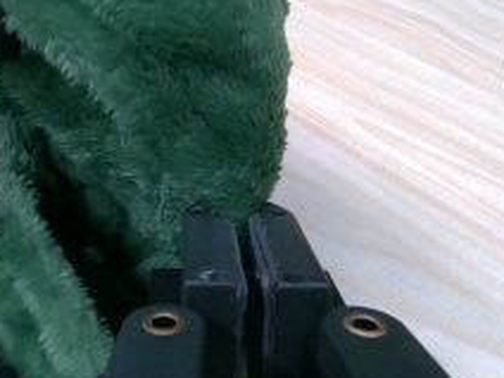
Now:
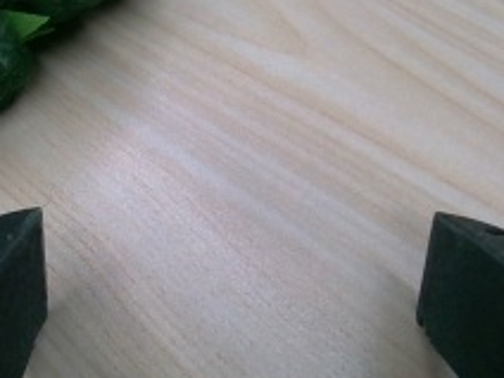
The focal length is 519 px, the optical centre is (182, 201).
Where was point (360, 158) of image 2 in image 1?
out of view
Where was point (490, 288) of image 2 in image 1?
on the gripper
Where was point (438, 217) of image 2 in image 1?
on the gripper
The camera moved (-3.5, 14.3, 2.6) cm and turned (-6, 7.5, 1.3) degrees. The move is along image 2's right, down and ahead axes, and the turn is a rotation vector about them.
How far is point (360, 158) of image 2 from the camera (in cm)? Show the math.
In image 1: out of view, so can't triangulate
Estimated depth ≈ 12.3 cm
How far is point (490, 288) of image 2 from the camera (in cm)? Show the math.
In image 1: it moves with the camera, so can't triangulate
Estimated depth ≈ 7.3 cm
